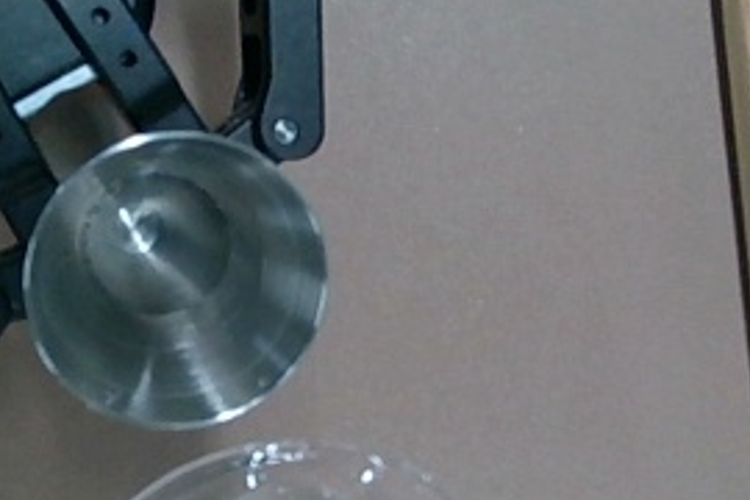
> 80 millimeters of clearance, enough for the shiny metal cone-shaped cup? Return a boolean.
True
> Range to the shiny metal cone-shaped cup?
148 millimeters
